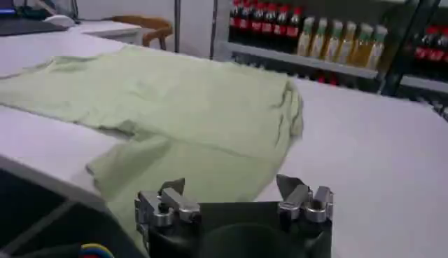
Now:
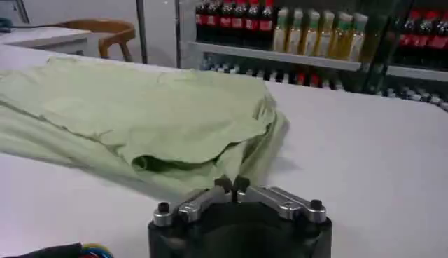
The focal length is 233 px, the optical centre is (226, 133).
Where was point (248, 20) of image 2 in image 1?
[276, 26]
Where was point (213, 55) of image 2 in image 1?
[241, 55]
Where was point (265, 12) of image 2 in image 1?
[293, 20]
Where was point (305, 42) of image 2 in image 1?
[327, 49]
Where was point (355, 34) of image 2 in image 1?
[374, 45]
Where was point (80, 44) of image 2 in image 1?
[132, 37]
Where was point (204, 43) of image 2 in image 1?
[235, 44]
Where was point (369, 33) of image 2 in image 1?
[387, 44]
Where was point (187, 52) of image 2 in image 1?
[218, 51]
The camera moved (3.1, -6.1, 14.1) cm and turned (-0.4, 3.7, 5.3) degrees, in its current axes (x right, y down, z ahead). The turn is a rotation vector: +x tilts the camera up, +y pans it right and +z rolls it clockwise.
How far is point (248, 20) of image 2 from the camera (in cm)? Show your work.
Match in image 1: (276, 26)
Lens distortion: small
Corrected for the turn = (276, 26) rotated by (0.4, -3.7, -5.3) degrees = (251, 22)
Shift in x = 251 - 248 = 3 px, too small to triangulate
Estimated depth ≈ 116.7 cm
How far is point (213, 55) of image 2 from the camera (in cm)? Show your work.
Match in image 1: (241, 55)
Lens distortion: small
Corrected for the turn = (241, 55) rotated by (0.4, -3.7, -5.3) degrees = (219, 53)
Shift in x = 219 - 213 = 6 px, too small to triangulate
Estimated depth ≈ 151.3 cm
